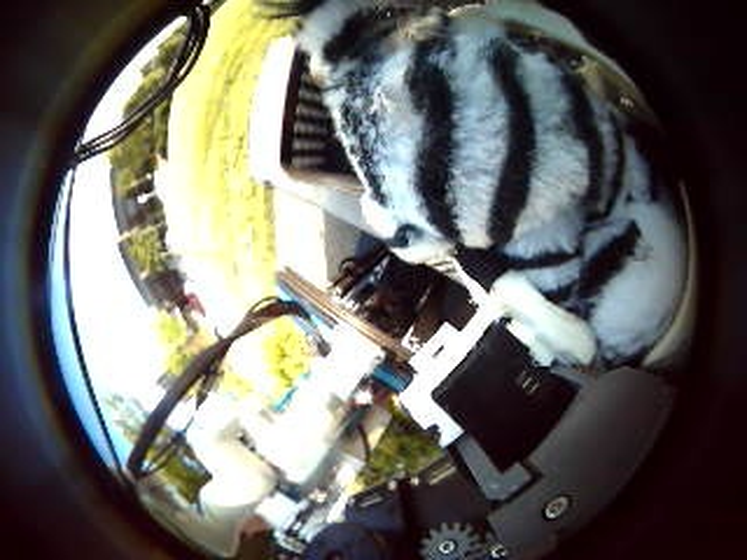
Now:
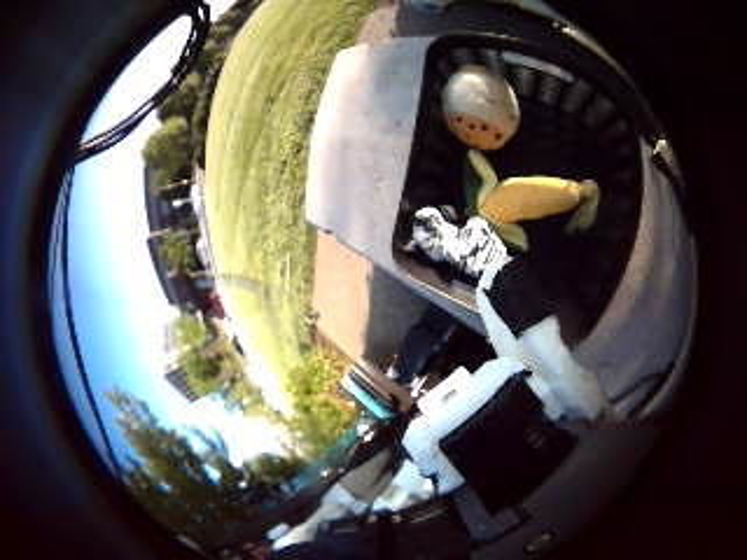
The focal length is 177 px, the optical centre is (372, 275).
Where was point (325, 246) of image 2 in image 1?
[282, 210]
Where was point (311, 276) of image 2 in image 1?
[273, 243]
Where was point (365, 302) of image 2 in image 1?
[322, 258]
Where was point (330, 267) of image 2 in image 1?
[288, 230]
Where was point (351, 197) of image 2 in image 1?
[277, 148]
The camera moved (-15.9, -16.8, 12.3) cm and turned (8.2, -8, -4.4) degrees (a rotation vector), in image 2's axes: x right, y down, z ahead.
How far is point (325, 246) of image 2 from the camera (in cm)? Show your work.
Same point in image 1: (282, 210)
Lens distortion: too large to triangulate
Depth by eye ≈ 148.0 cm
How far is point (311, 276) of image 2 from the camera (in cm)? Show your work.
Same point in image 1: (273, 243)
Lens distortion: too large to triangulate
Depth by eye ≈ 179.3 cm
